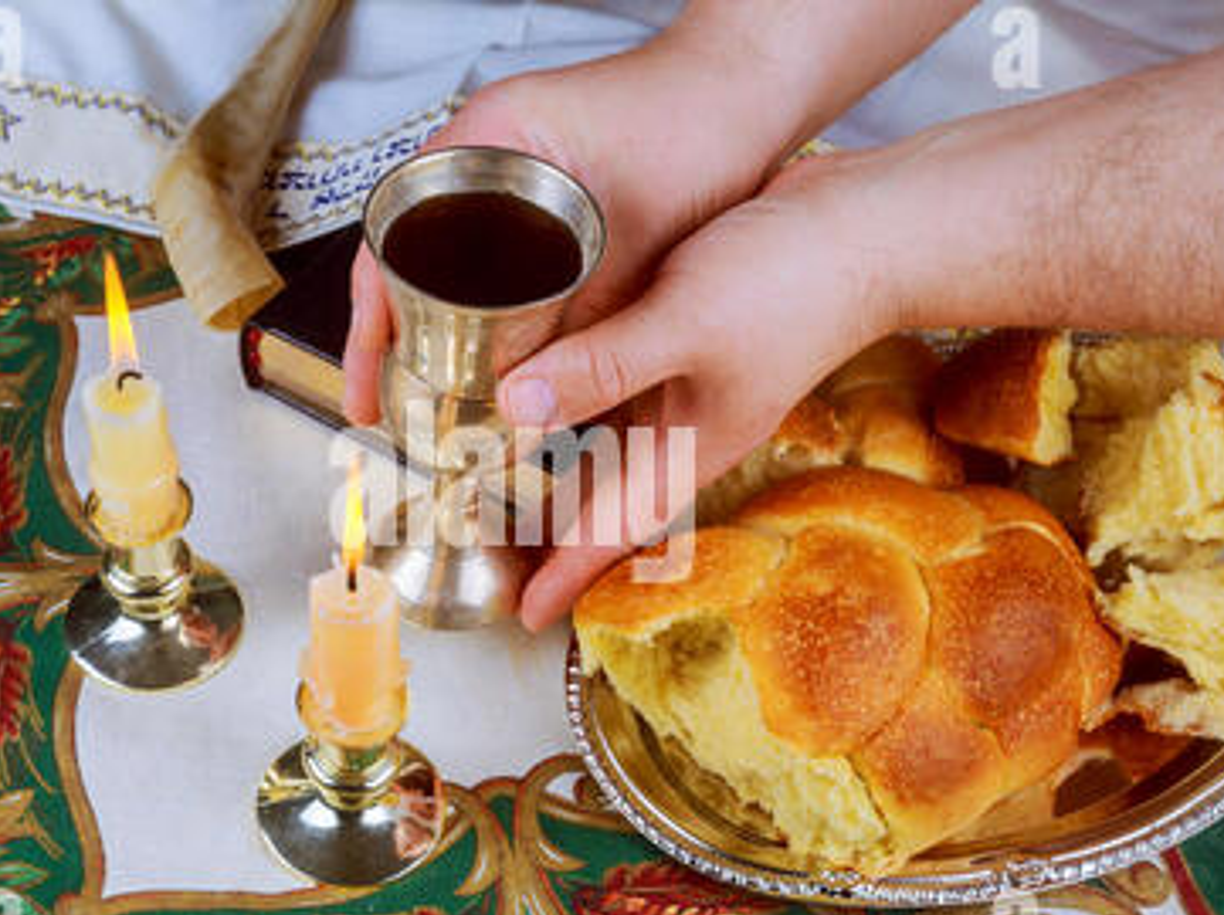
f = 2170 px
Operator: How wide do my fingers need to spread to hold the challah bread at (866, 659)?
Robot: About 12.0 cm.
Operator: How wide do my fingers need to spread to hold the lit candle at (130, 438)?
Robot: About 2.5 cm.
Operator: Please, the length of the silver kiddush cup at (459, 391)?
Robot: I'd put the silver kiddush cup at (459, 391) at 14.8 cm.
